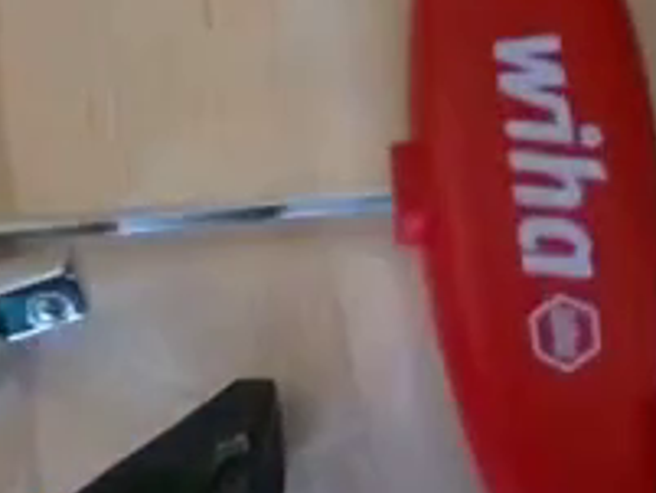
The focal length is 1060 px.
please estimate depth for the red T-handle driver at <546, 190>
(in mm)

97

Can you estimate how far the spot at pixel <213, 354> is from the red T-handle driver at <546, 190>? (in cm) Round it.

4

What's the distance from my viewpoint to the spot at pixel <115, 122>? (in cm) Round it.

11

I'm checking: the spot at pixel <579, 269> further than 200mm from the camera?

No

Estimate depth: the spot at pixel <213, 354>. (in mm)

109

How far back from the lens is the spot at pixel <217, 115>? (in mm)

113

